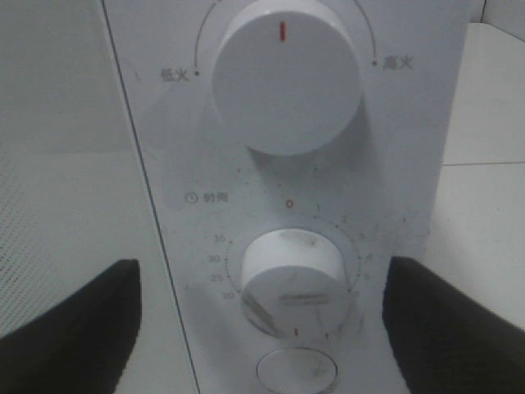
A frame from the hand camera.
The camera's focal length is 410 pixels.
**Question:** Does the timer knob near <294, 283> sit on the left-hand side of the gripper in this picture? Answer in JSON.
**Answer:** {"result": false}

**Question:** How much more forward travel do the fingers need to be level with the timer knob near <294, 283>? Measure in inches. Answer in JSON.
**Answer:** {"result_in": 0.4}

